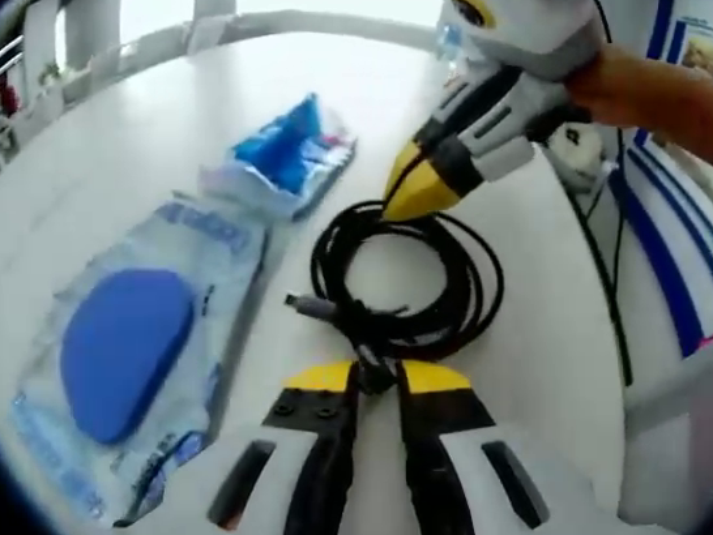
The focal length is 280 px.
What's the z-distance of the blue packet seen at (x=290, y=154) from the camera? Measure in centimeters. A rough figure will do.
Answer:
22 cm
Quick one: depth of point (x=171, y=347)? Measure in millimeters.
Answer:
111 mm
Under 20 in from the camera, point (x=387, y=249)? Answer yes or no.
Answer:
yes
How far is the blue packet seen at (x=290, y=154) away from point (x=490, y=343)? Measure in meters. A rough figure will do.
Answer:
0.21 m
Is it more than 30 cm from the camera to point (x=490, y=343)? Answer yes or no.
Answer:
no
